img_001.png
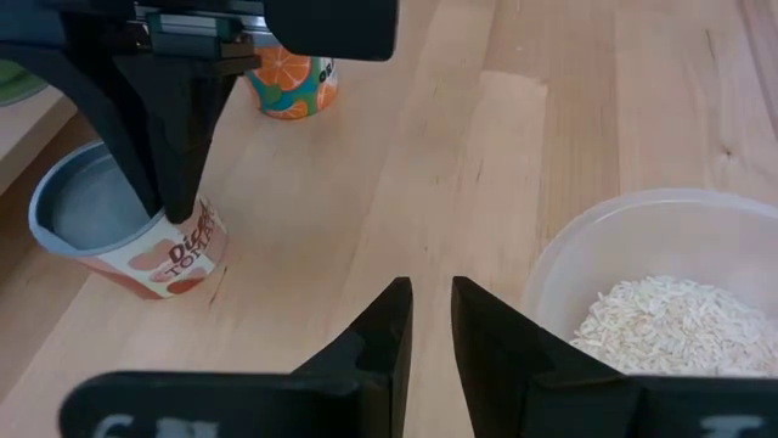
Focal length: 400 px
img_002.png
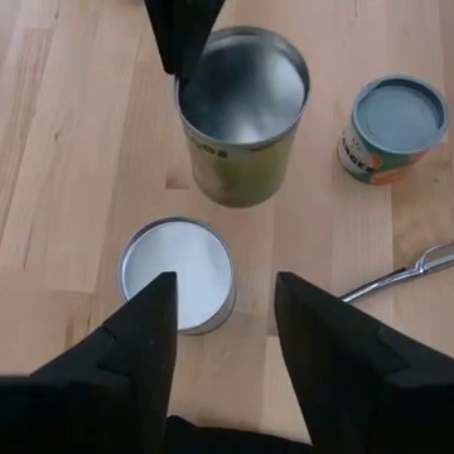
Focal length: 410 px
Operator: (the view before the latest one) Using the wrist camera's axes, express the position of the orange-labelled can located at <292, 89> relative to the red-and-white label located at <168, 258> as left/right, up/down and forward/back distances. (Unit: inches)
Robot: right: 1.7 in, then up: 4.0 in, then forward: 2.5 in
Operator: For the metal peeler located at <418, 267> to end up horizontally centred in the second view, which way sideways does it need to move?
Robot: left
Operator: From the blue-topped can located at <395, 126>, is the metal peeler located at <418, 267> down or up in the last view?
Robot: down
